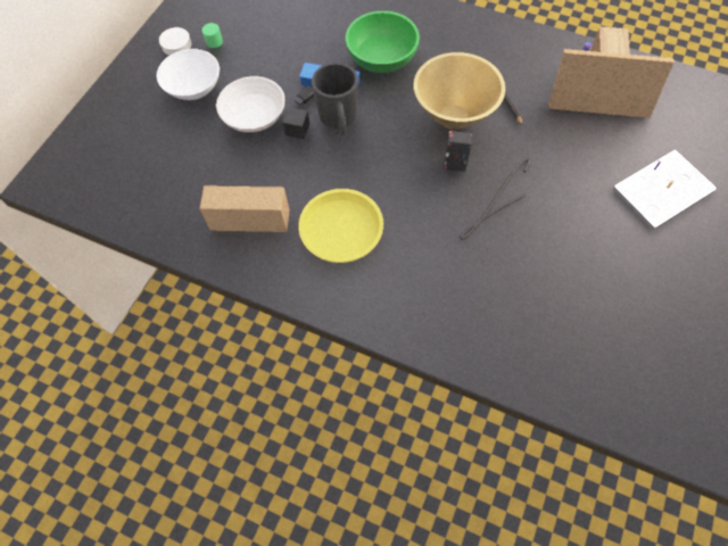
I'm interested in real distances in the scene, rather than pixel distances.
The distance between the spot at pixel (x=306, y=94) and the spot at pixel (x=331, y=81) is 2.2 inches.
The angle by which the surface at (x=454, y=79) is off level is 57 degrees.
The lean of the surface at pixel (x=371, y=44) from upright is 89 degrees.
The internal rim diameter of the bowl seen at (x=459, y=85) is 5.0 inches.
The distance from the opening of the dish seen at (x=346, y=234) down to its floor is 0.5 inches.
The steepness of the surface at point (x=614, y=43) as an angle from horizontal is 0 degrees.
